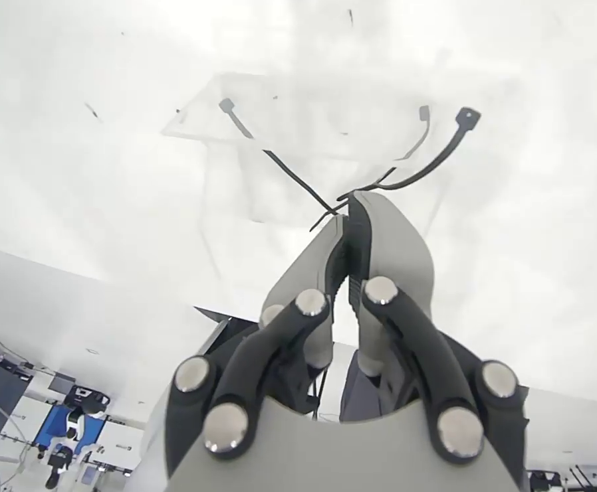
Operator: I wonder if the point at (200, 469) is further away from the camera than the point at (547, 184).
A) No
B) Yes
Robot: A
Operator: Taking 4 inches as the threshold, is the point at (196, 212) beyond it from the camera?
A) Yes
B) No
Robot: A
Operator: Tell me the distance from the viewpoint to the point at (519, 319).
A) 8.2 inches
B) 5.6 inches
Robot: A
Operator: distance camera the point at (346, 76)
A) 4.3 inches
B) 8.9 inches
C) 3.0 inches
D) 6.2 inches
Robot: A
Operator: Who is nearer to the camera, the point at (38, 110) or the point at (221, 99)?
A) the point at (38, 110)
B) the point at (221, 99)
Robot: B
